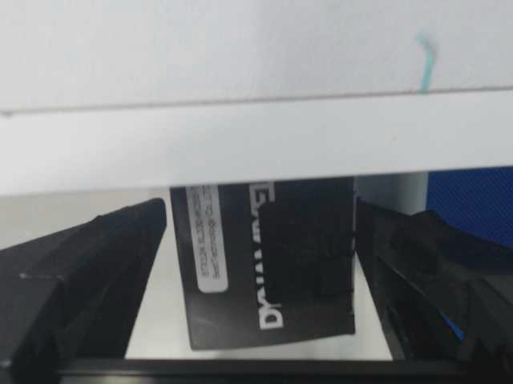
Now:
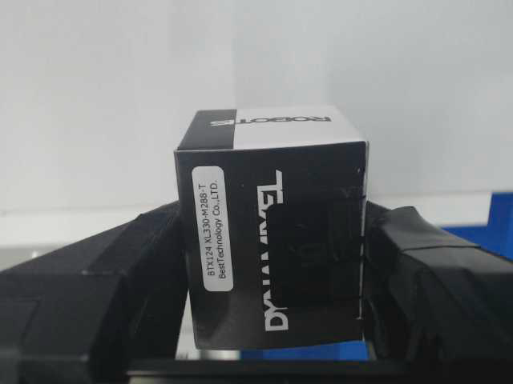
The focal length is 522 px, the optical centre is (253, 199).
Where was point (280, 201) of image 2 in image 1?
moved
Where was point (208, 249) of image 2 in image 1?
moved
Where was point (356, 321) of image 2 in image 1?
on the gripper
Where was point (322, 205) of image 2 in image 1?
moved
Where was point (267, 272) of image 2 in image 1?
moved
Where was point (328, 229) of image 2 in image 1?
moved
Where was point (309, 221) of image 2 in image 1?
moved
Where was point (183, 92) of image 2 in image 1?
out of view
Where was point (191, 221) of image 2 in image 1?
moved
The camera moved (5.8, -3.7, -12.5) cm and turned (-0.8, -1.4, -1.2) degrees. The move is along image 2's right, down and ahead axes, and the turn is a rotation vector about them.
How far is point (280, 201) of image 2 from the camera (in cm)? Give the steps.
In image 1: it moved, so can't triangulate
Depth ≈ 12.6 cm
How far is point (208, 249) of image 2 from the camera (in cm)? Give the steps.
In image 1: it moved, so can't triangulate
Depth ≈ 13.2 cm
